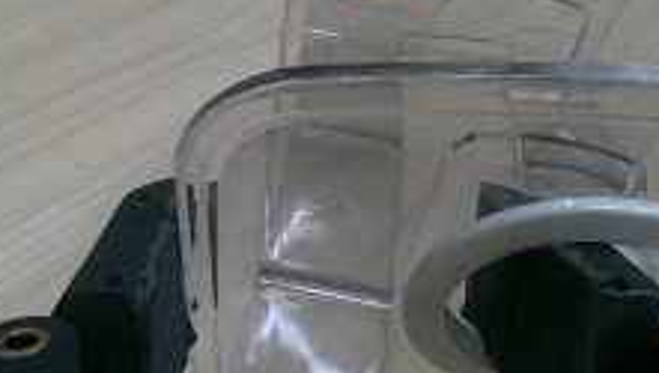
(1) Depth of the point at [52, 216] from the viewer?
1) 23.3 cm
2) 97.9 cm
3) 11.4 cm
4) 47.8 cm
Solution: 1)
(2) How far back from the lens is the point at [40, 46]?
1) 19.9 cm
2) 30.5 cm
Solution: 2)
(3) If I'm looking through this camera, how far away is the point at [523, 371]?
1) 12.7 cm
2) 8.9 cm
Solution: 2)
